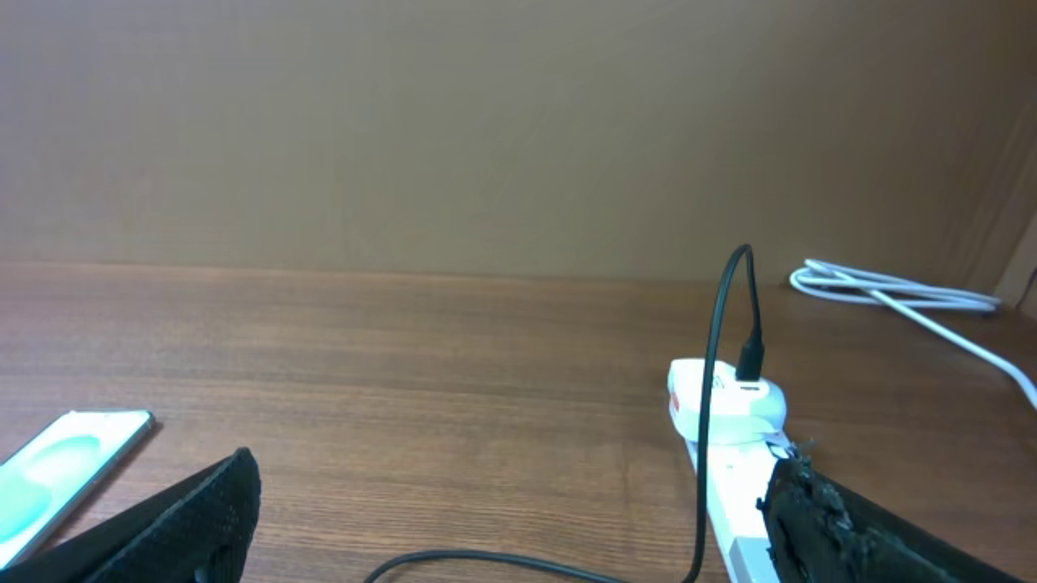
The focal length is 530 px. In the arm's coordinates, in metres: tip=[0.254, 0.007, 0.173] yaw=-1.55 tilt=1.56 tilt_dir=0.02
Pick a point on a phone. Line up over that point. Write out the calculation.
Phone: at (70, 455)
Spot straight below the gripper: below the image
Error right in the image ≈ -0.289 m
Error up in the image ≈ 0.189 m
Image right, in the arm's axes = (cos(yaw), sin(yaw)) = (cos(-1.55), sin(-1.55)) = (0.021, -1.000)
Image up, in the arm's axes = (-sin(yaw), cos(yaw)) = (1.000, 0.021)
Move = error right * image right + error up * image up = -0.289 * (0.021, -1.000) + 0.189 * (1.000, 0.021) = (0.183, 0.293) m
Goal = tip + move = (0.254, 0.007) + (0.183, 0.293) = (0.437, 0.300) m
Length of the move = sqrt(0.183^2 + 0.293^2) = 0.345 m
Already lined up (within 0.02 m)? 0.345 >= 0.02, so no
